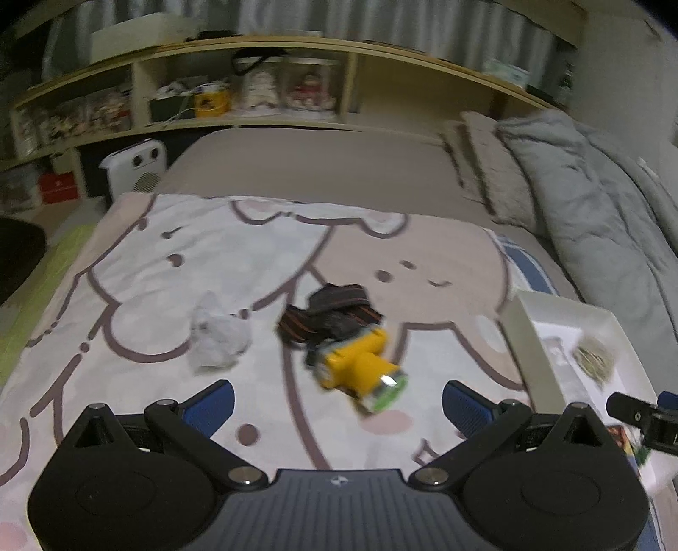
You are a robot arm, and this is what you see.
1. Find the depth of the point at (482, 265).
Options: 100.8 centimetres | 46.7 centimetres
46.7 centimetres
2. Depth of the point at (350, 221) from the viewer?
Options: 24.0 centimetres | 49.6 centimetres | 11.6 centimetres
49.6 centimetres
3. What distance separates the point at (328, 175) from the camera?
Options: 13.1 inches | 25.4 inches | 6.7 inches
25.4 inches
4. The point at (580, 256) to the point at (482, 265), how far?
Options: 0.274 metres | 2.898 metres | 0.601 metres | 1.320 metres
0.274 metres
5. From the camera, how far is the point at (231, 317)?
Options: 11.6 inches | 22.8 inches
11.6 inches
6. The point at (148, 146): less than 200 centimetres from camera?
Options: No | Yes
Yes
